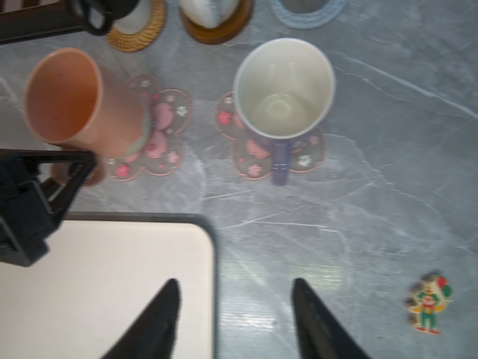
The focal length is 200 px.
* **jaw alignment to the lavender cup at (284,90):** right: 6.3cm; up: 6.2cm
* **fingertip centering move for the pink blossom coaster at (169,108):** left: 9.2cm; up: 3.5cm
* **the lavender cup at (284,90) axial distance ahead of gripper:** 20.0cm
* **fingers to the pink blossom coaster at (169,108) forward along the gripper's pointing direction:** 24.0cm
